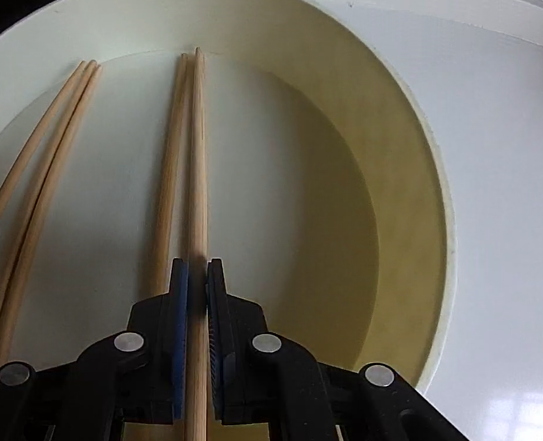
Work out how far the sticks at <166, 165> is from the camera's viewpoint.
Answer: Roughly 17.4 cm.
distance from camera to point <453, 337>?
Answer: Roughly 16.9 cm.
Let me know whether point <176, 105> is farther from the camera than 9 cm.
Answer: Yes.
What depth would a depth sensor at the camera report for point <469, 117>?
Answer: Roughly 21.5 cm.
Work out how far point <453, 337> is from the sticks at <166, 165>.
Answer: Roughly 17.7 cm.
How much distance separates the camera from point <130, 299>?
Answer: Roughly 15.6 cm.
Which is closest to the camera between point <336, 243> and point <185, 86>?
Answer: Point <336, 243>.
